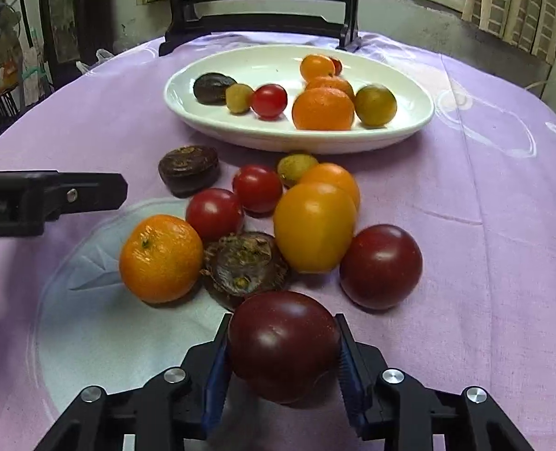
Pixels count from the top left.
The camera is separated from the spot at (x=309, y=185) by 126 millimetres.
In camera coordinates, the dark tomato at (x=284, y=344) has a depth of 86 millimetres.
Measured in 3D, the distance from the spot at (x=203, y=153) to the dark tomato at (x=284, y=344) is 139 millimetres.
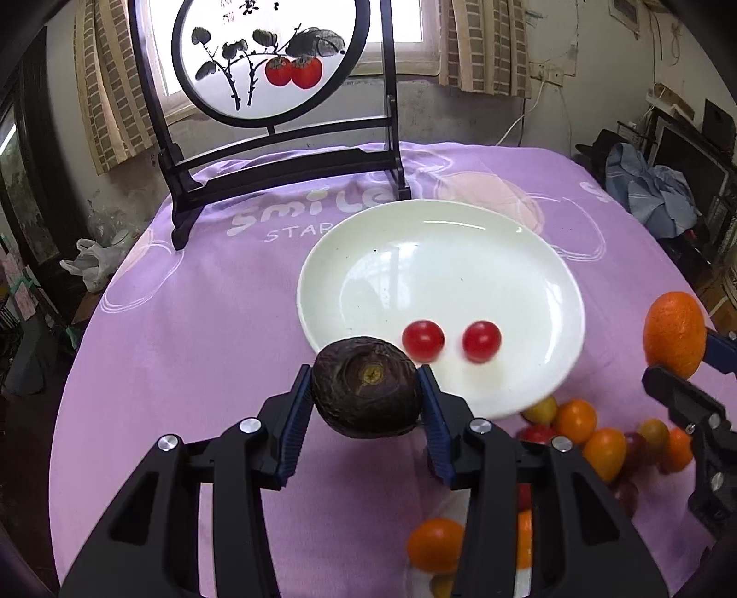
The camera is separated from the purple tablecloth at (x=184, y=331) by 248 millimetres.
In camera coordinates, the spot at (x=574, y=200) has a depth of 349 millimetres.
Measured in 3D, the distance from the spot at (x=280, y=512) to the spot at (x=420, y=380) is 140 millimetres.
